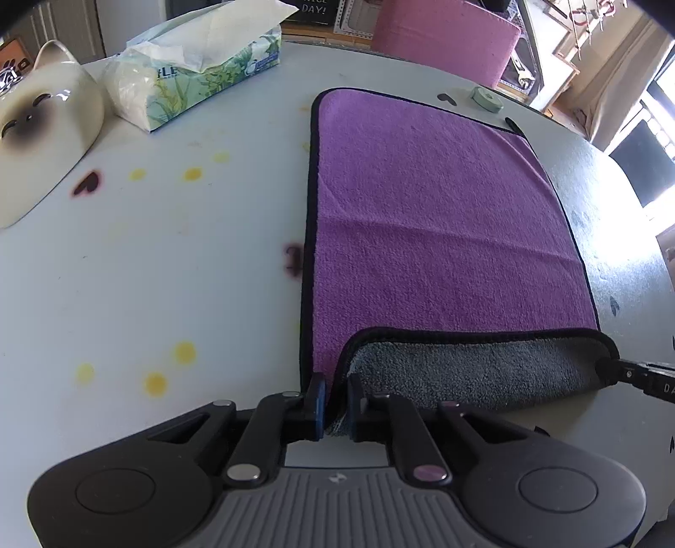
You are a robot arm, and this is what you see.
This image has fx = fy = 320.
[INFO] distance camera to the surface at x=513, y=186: 27.3 centimetres.
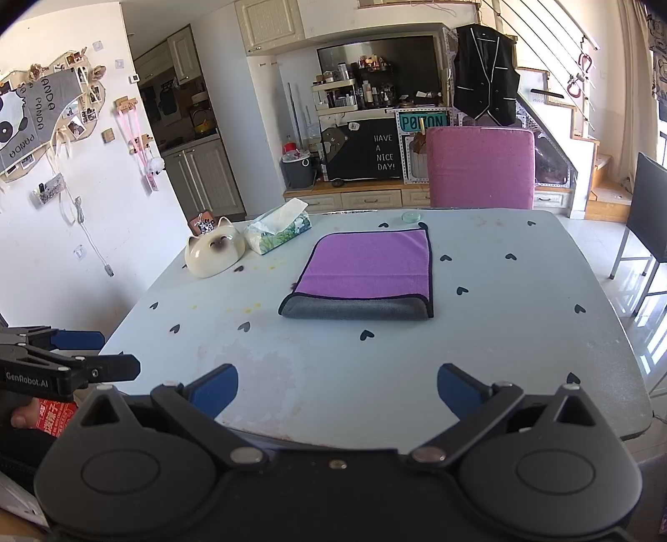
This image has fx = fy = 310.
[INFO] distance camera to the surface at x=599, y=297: 47.9 centimetres.
